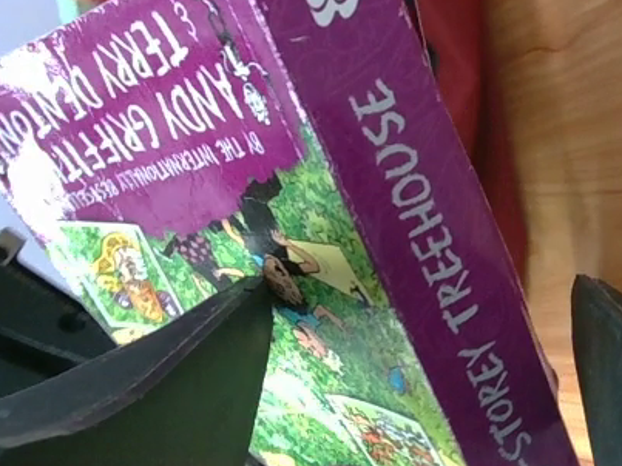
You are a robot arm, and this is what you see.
Along the viewing direction, how far away is pixel x=497, y=159, in mm? Spell it out.
Two hundred seventy-seven millimetres.
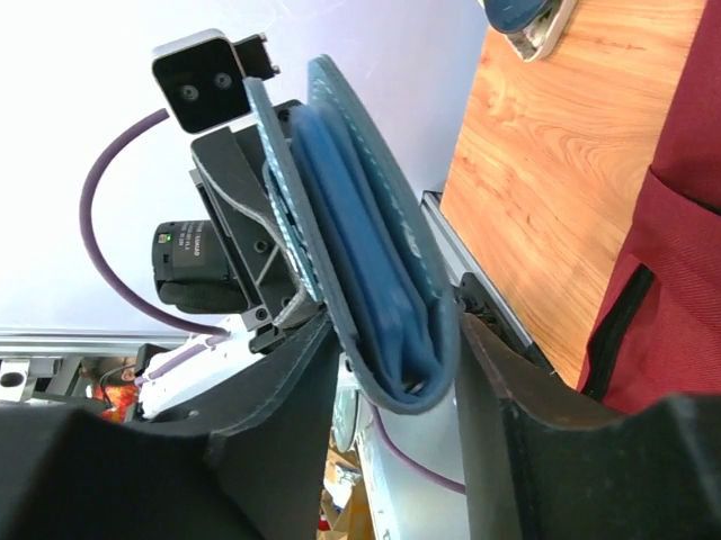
Along the viewing direction, how far away is pixel x=661, y=237, in mm? Spell it out.
One hundred eighty-four millimetres.
